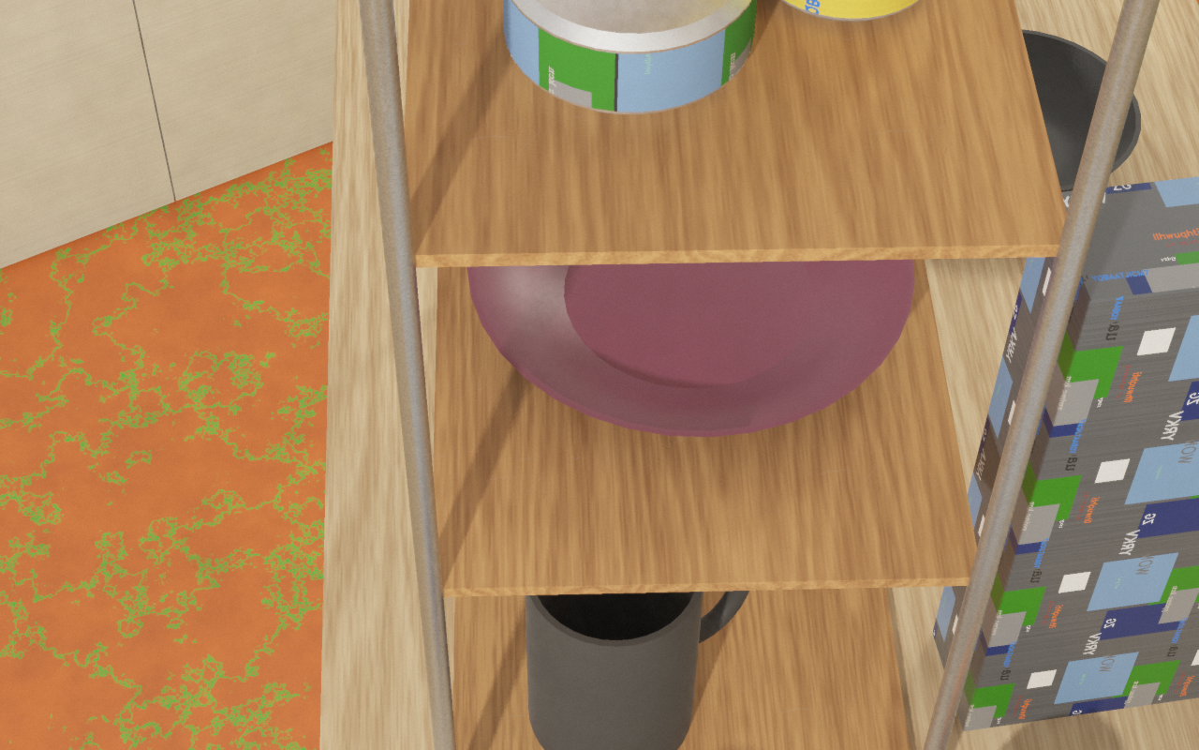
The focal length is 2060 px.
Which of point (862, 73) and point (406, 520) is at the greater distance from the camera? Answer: point (406, 520)
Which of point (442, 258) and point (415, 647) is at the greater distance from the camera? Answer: point (415, 647)
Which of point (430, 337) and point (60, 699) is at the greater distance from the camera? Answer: point (60, 699)
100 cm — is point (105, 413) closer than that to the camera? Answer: Nope
